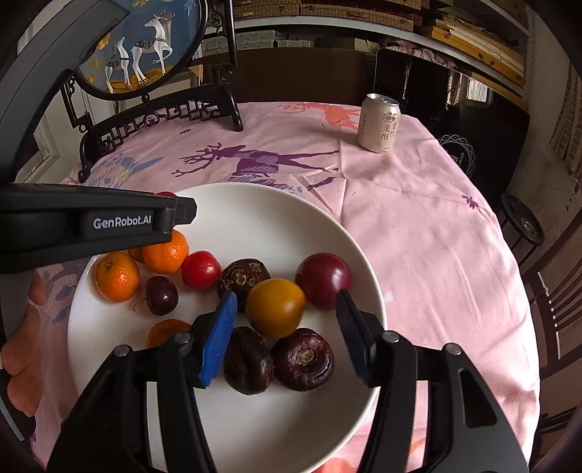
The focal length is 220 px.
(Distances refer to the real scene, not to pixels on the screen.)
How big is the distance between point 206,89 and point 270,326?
0.454m

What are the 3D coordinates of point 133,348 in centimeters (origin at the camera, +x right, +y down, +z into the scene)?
(-12.3, 8.9, 13.1)

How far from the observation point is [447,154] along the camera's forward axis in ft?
1.083

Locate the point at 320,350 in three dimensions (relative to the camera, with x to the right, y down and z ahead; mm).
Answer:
(19, 68, 122)

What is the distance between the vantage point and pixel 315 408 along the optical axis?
4.21 inches

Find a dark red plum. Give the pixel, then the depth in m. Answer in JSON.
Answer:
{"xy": [322, 281], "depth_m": 0.138}

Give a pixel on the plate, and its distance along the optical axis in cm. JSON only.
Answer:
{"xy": [277, 208], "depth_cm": 20.0}

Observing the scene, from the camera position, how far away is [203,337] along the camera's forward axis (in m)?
0.077

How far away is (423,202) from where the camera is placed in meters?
0.234

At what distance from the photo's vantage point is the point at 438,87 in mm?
1530

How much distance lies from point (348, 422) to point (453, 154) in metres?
1.205

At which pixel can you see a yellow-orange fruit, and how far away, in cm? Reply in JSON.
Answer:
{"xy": [275, 308], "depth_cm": 12.1}

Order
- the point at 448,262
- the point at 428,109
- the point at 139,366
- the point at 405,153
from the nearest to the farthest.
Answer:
the point at 139,366, the point at 448,262, the point at 405,153, the point at 428,109

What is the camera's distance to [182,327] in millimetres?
119

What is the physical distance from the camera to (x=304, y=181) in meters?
0.254

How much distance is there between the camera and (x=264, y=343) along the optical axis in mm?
115

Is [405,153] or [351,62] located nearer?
[405,153]

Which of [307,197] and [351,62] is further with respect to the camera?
[351,62]

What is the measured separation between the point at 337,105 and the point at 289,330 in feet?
1.792

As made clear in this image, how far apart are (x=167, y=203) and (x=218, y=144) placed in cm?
30.4
